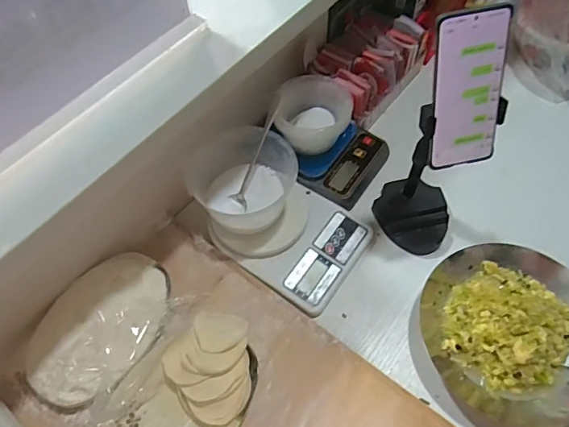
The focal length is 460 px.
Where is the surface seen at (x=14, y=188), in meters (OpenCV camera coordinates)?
(-0.233, -0.022, 0.395)

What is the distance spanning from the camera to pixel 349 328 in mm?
612

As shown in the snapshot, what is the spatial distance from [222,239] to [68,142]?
28.4cm

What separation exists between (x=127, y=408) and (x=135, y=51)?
402mm

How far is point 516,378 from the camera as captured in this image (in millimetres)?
538

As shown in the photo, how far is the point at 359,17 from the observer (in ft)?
2.678

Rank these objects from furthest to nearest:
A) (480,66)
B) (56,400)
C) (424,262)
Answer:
(424,262) → (56,400) → (480,66)

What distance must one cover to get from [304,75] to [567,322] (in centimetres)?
50.0

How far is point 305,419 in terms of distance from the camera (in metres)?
0.533

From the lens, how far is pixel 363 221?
0.684 metres

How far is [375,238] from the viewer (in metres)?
0.680

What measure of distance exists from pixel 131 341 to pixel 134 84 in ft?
0.995

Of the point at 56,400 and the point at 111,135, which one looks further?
the point at 56,400

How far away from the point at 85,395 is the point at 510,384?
19.65 inches

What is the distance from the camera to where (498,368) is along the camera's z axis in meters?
0.544

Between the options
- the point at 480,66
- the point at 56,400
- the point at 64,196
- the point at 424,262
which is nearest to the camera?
the point at 64,196

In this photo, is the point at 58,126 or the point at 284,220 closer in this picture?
the point at 58,126

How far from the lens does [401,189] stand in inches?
27.29

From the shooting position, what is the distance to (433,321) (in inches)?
23.55

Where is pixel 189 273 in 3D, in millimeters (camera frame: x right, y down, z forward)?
(-131, 83, 632)

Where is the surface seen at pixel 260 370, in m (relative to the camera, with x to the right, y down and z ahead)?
(-0.029, 0.194, 0.565)

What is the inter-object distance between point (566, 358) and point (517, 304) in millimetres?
93

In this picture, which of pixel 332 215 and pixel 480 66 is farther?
pixel 332 215
